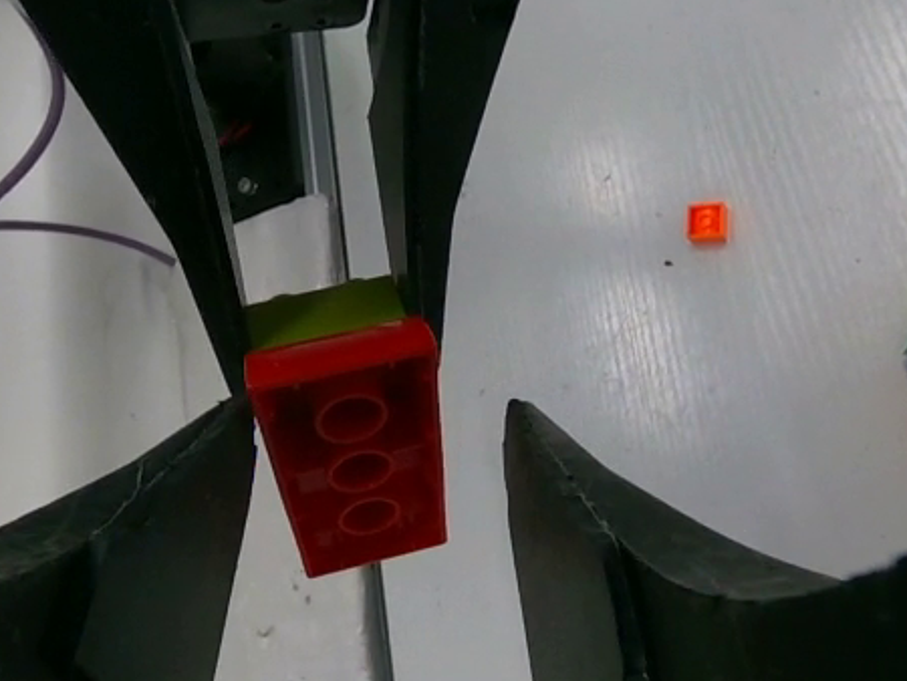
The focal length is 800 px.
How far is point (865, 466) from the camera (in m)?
0.312
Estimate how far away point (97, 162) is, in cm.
65.8
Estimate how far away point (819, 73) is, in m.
0.350
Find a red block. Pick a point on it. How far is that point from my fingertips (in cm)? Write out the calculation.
Where the fingertips would meet: pixel (376, 417), depth: about 14.9 cm
Red block: pixel (345, 403), depth: about 13.6 cm
Forward = object depth - fingertip depth = 13.6 - 14.9 = -1.3 cm
Right of the fingertips: about -0.5 cm
Down from the fingertips: about -0.4 cm
Total distance = sqrt(forward^2 + right^2 + down^2) = sqrt((-1.3)^2 + (-0.5)^2 + (-0.4)^2) = 1.4 cm
